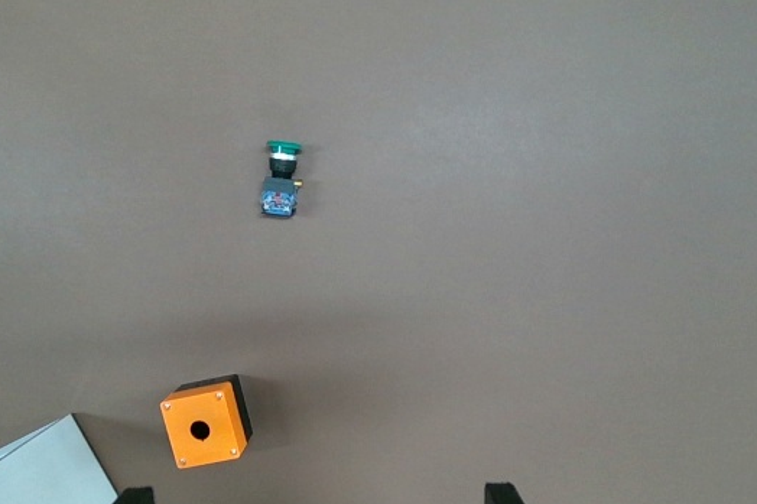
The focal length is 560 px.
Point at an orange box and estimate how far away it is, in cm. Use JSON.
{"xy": [204, 412], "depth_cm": 59.9}
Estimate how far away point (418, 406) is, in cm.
65.0
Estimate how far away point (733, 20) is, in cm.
57.1
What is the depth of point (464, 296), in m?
0.63
